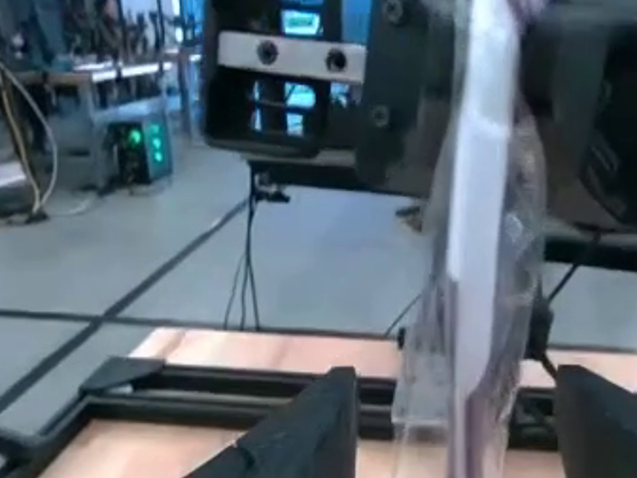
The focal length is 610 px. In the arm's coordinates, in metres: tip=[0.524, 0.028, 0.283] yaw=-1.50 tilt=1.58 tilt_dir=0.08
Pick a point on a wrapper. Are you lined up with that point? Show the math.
Wrapper: at (486, 210)
Spot straight below the gripper: (452, 386)
Error right in the picture ≈ 0.004 m
Error up in the picture ≈ -0.003 m
Picture right, in the arm's axes = (cos(yaw), sin(yaw)) = (cos(-1.50), sin(-1.50)) = (0.071, -0.997)
Picture up, in the arm's axes = (-sin(yaw), cos(yaw)) = (0.997, 0.071)
Move = error right × picture right + error up × picture up = 0.004 × (0.071, -0.997) + (-0.003) × (0.997, 0.071) = (-0.003, -0.004) m
Goal = tip + move = (0.524, 0.028) + (-0.003, -0.004) = (0.521, 0.024) m
Distance to move = √((-0.003)² + (-0.004)²) = 0.005 m
Lined up (within 0.02 m)? 0.005 < 0.02, so yes
